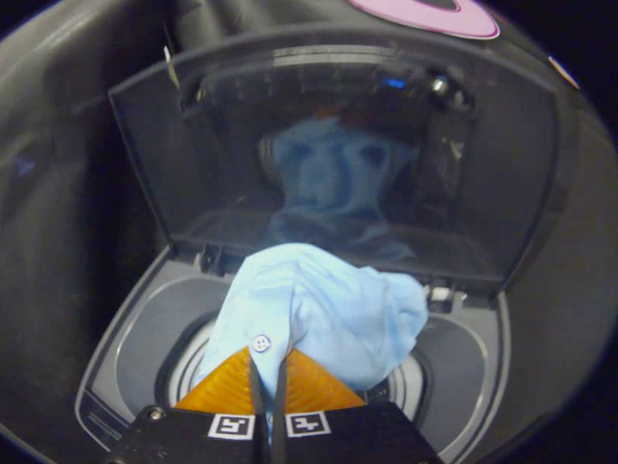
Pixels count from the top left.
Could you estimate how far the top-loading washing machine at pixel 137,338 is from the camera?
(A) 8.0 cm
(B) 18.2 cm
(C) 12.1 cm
B
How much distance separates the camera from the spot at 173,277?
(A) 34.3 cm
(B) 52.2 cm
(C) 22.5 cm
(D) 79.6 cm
C
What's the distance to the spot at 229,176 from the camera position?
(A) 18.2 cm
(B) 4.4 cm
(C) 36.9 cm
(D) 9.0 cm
A
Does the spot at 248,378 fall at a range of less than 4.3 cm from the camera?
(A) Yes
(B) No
B
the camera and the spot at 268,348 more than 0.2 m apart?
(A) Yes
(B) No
B
